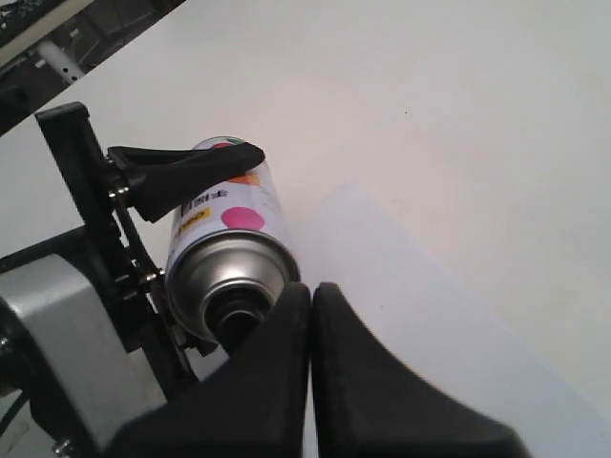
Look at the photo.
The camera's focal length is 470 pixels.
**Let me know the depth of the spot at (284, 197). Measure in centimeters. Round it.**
45cm.

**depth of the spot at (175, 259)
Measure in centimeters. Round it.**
21cm.

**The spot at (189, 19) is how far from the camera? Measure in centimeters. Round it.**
77cm.

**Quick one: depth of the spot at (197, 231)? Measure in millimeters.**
213mm.

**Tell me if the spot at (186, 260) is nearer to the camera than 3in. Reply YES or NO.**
NO.

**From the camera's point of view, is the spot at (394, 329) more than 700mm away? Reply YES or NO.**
NO.

